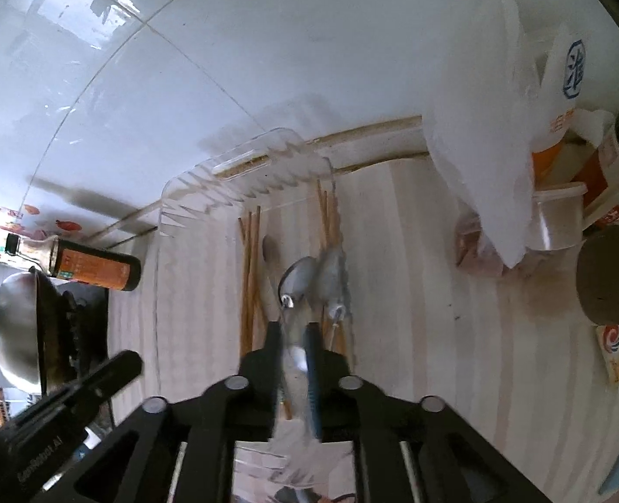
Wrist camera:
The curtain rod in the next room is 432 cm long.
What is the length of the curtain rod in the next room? 432 cm
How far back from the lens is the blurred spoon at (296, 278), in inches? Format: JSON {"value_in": 10.0}
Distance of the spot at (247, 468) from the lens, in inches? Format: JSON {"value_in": 9.0}
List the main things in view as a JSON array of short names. ["clear plastic tray", "chopsticks", "spoons", "white plastic bag", "bottle", "metal pan", "cups or containers", "striped surface", "tiled surface", "black gripper"]
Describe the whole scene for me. A clear plastic tray holding chopsticks and spoons sits on a pale striped surface, with a black gripper reaching over it. A bottle and a shiny metal pan are at the left, while a white plastic bag and some cups or containers are at the right. A shiny pale tiled surface runs along the top.
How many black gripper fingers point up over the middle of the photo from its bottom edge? There are two black gripper fingers.
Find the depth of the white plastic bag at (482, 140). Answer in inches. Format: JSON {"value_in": 4.4}
